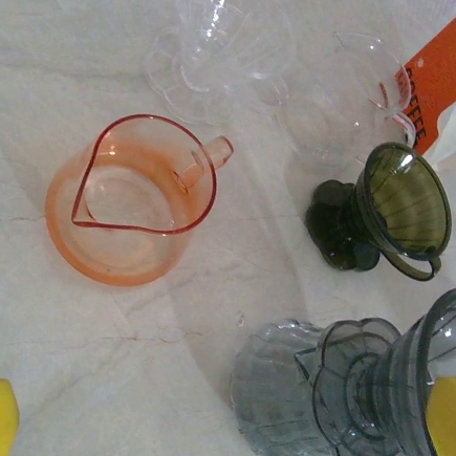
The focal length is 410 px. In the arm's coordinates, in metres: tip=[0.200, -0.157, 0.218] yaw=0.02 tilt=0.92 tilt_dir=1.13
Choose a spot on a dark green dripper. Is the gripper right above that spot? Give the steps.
Dark green dripper: at (393, 214)
Going straight down, the gripper lands at: (59, 395)
Gap right in the image ≈ 0.280 m
Gap up in the image ≈ 0.161 m
Image right, in the arm's axes = (cos(yaw), sin(yaw)) = (cos(0.02), sin(0.02)) = (1.000, 0.020)
Image up, in the arm's axes = (-sin(yaw), cos(yaw)) = (-0.020, 1.000)
Move = gap right · image right + gap up · image up = 0.280 · (1.000, 0.020) + 0.161 · (-0.020, 1.000) = (0.277, 0.167) m
New position = tip + move = (0.200, -0.157) + (0.277, 0.167) = (0.477, 0.010) m
Distance to move = √(0.277² + 0.167²) = 0.323 m
Lined up (within 0.02 m)? 0.323 ≥ 0.02, so no
